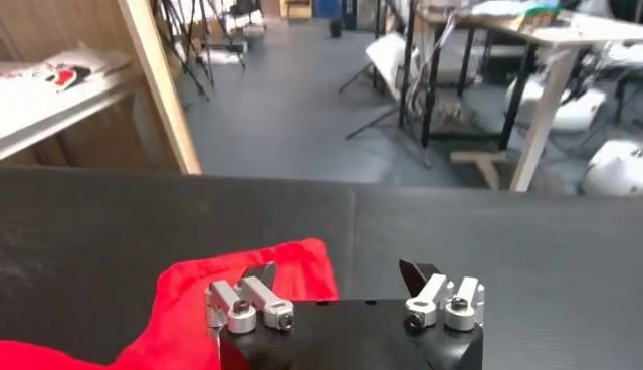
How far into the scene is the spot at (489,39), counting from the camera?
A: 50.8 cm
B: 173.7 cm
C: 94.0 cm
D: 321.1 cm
D
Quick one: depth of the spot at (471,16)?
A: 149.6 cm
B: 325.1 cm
A
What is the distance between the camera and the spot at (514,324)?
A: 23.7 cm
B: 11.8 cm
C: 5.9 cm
A
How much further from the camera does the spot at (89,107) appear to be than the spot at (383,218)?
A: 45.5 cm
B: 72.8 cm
A
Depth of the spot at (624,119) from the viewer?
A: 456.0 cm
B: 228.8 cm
B
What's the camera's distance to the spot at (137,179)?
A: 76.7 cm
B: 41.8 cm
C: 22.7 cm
B
